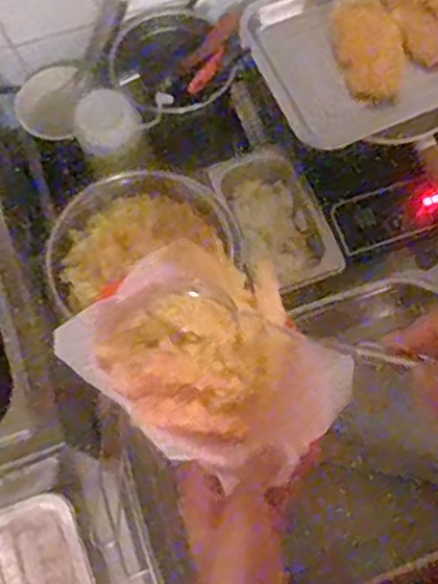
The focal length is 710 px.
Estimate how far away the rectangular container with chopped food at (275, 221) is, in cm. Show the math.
Endpoints: (244, 154), (310, 284)
Physical size ≈ 16.1 cm
Size in pixels = √((310 − 244)² + (284 − 154)²) = 146 px
Depth = focal length × physical size / size in pixels = 710 × 16.1 / 146 = 78.3 cm
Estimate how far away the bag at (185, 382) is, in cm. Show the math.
Endpoints: (124, 278), (309, 450)
Physical size ≈ 19.8 cm
Size in pixels = √((309 − 124)² + (450 − 278)²) = 253 px
Depth = focal length × physical size / size in pixels = 710 × 19.8 / 253 = 55.6 cm
